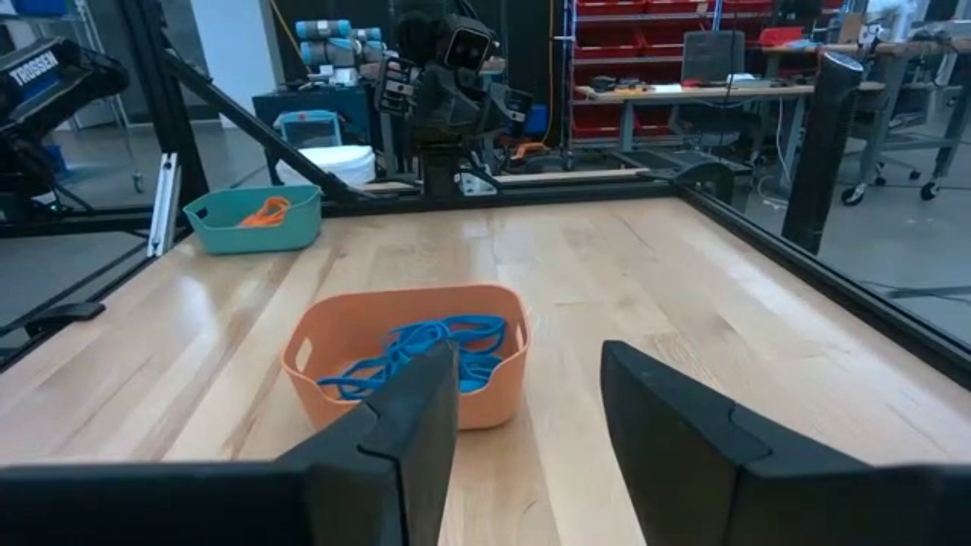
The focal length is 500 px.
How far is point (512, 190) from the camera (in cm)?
75.0
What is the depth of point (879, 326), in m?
0.404
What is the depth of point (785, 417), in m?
0.318
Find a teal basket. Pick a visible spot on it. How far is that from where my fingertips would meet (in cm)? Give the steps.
Where the fingertips would meet: pixel (537, 360), depth ≈ 10.9 cm
Teal basket: pixel (220, 210), depth ≈ 66.0 cm
Ahead = object depth - fingertip depth = 66.0 - 10.9 = 55.1 cm
Right of the fingertips ≈ -37.1 cm
Down from the fingertips ≈ -10.7 cm
Total distance = √(ahead² + right² + down²) = √(55.1² + (-37.1)² + (-10.7)²) = 67.3 cm
